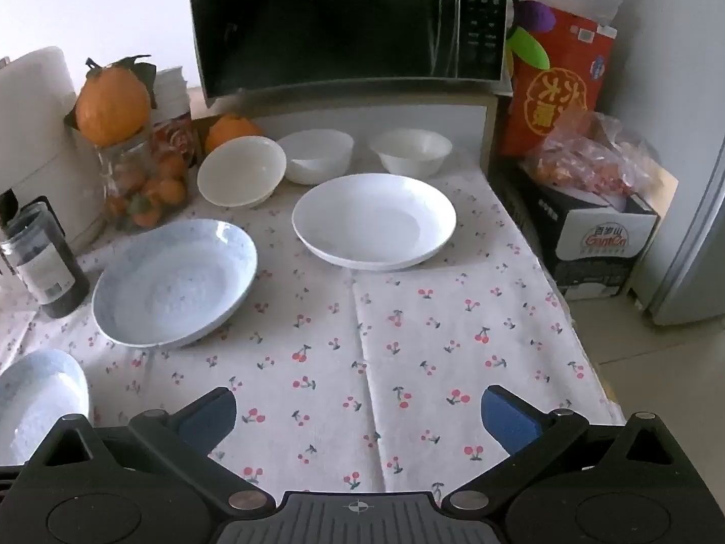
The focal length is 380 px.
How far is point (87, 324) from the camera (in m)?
0.327
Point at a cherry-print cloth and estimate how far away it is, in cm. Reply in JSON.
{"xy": [359, 377], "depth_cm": 28.4}
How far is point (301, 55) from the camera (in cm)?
44.4
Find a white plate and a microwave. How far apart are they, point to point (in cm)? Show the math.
White plate: at (379, 222), depth ≈ 42.6 cm
Microwave: at (275, 16), depth ≈ 39.6 cm
Offset across the image ≈ 32.4 cm
Depth offset = 42.6 − 39.6 = 3.0 cm
Straight-line distance = √(offset across the image² + depth offset²) = √(32.4² + 3.0²) = 32.5 cm
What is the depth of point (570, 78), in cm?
58.8
